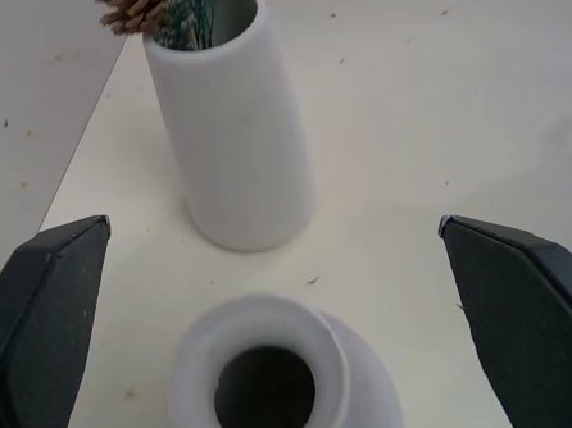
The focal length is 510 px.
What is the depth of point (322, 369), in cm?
12.4
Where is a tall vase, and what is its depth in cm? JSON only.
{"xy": [317, 386], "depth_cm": 12.3}
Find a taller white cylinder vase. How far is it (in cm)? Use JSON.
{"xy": [228, 107], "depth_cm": 20.8}
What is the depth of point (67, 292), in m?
0.078
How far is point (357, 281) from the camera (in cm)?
26.8
